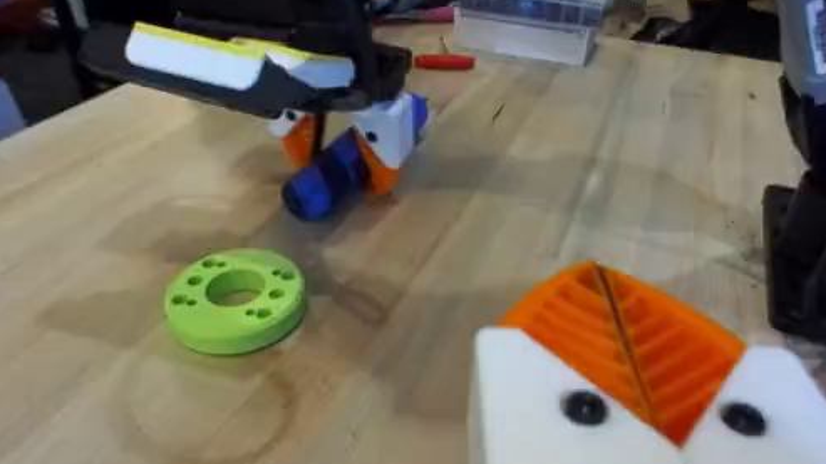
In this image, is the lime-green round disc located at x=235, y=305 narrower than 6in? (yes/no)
Yes.
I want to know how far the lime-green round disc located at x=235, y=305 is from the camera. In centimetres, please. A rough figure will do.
Approximately 41cm.
